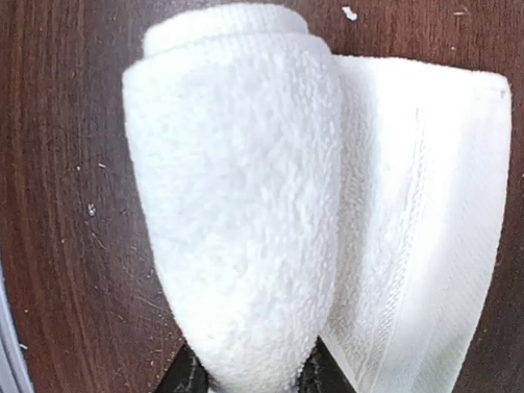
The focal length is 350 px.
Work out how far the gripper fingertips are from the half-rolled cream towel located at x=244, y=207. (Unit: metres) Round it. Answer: 0.05
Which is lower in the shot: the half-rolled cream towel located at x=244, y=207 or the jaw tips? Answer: the jaw tips
